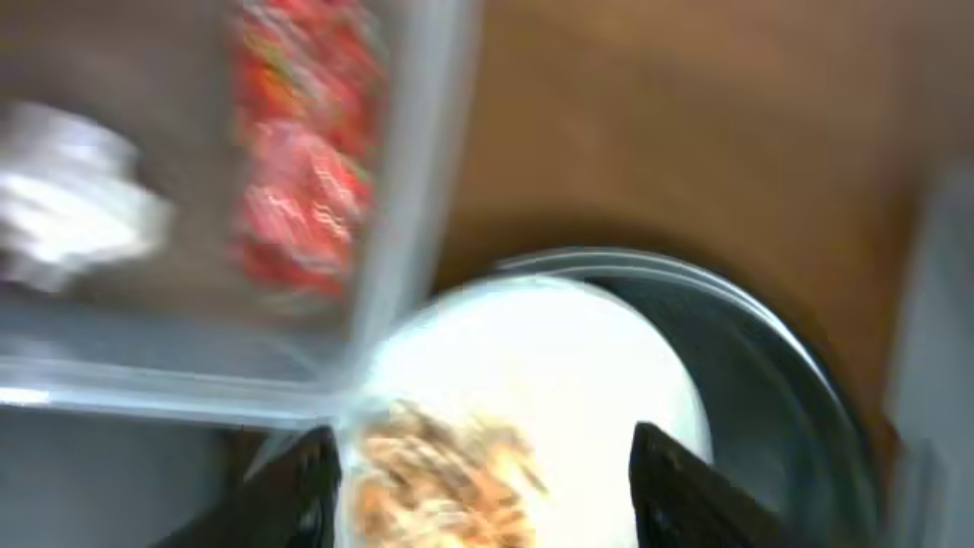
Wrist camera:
the red wrapper along-axis distance ahead of gripper (cm):
15.7
shift to point the fingers at the white tissue (cm):
17.5 to the left, 0.9 up
offset from gripper axis to the red wrapper (cm):
8.4 to the left, 1.5 up
